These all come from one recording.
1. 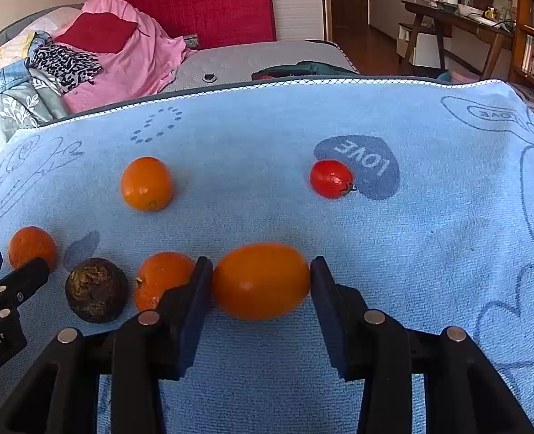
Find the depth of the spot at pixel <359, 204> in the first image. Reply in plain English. Around 17.2 centimeters.
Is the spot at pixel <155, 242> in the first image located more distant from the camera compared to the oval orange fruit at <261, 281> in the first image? Yes
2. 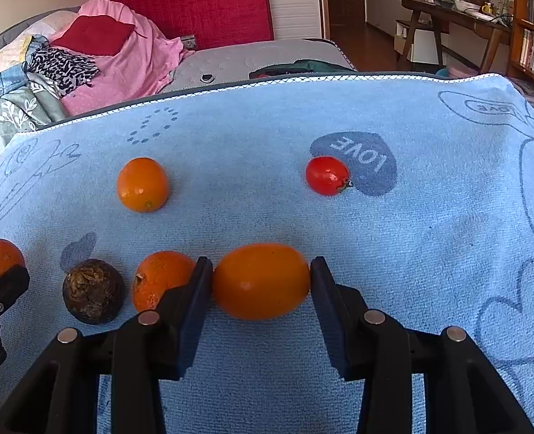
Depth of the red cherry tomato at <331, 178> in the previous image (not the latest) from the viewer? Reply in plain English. Roughly 16.6 centimeters.
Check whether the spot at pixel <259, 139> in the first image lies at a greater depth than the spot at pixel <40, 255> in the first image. Yes
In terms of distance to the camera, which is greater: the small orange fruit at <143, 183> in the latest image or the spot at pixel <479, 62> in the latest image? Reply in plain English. the spot at pixel <479, 62> in the latest image
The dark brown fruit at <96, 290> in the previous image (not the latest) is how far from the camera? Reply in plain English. That's 12.7 centimeters.
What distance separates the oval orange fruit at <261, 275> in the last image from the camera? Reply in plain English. The camera is 10.8 centimeters from the oval orange fruit at <261, 275> in the last image.
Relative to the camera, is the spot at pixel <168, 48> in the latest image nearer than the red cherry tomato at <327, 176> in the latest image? No
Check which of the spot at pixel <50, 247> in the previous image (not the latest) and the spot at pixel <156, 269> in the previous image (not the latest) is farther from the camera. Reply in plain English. The more distant is the spot at pixel <50, 247> in the previous image (not the latest).
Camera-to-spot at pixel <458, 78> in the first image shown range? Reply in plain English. It's about 144.5 centimeters away.
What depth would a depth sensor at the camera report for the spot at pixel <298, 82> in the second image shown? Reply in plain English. 30.7 centimeters, roughly.
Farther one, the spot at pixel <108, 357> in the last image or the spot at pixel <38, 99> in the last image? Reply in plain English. My answer is the spot at pixel <38, 99> in the last image.
